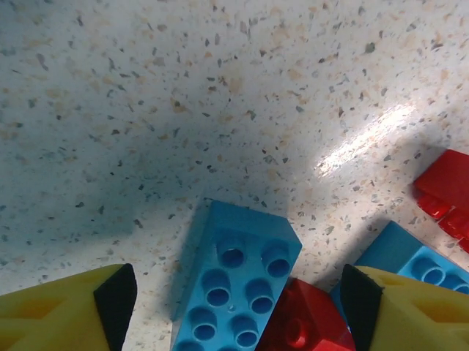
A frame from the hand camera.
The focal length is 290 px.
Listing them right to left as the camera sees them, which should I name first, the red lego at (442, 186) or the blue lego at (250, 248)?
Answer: the red lego
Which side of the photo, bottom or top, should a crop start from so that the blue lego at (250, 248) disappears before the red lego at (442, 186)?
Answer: bottom
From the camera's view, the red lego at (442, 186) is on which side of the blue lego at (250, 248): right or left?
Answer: right
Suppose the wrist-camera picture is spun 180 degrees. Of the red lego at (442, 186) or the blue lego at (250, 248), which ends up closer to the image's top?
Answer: the blue lego
